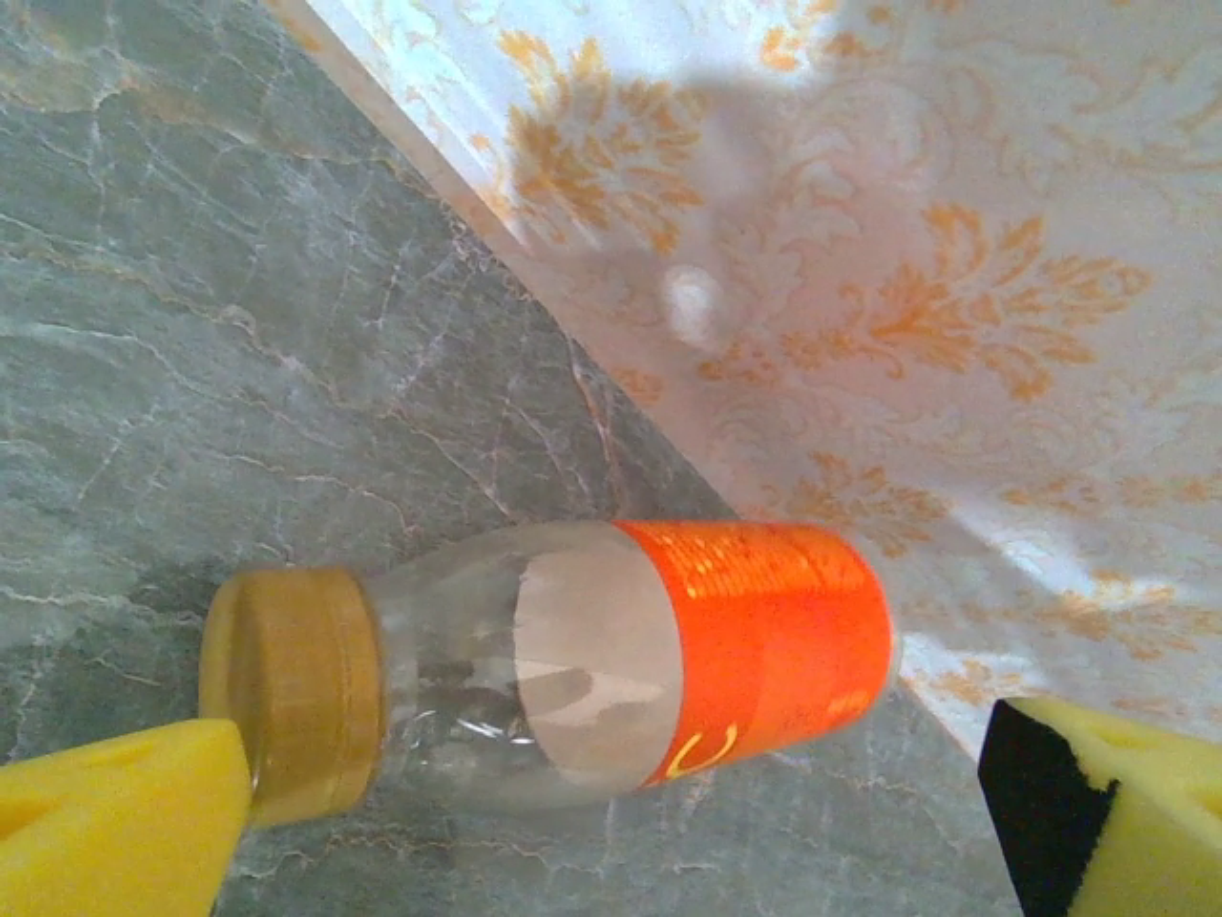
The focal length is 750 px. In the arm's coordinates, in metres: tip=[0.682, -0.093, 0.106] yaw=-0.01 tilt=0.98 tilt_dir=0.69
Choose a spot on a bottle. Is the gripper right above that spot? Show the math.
Bottle: pixel (558, 663)
Where the gripper would land: (421, 696)
Gap right in the image: about 0.021 m
Gap up in the image: about 0.004 m
Image right, in the arm's axes = (cos(yaw), sin(yaw)) = (cos(-0.01), sin(-0.01)) = (1.000, -0.010)
Image up, in the arm's axes = (-sin(yaw), cos(yaw)) = (0.010, 1.000)
Move = gap right * image right + gap up * image up = 0.021 * (1.000, -0.010) + 0.004 * (0.010, 1.000) = (0.021, 0.004) m
Target = tip + move = (0.682, -0.093) + (0.021, 0.004) = (0.703, -0.089) m
Distance to move = sqrt(0.021^2 + 0.004^2) = 0.021 m
Lined up (within 0.02 m)? 0.021 >= 0.02, so no
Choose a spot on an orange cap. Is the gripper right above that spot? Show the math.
Orange cap: pixel (291, 667)
Where the gripper would land: (421, 696)
Gap right in the image: about -0.021 m
Gap up in the image: about 0.007 m
Image right, in the arm's axes = (cos(yaw), sin(yaw)) = (cos(-0.01), sin(-0.01)) = (1.000, -0.010)
Image up, in the arm's axes = (-sin(yaw), cos(yaw)) = (0.010, 1.000)
Move = gap right * image right + gap up * image up = -0.021 * (1.000, -0.010) + 0.007 * (0.010, 1.000) = (-0.021, 0.007) m
Target = tip + move = (0.682, -0.093) + (-0.021, 0.007) = (0.661, -0.086) m
Distance to move = sqrt((-0.021)^2 + 0.007^2) = 0.022 m
Lined up (within 0.02 m)? 0.022 >= 0.02, so no
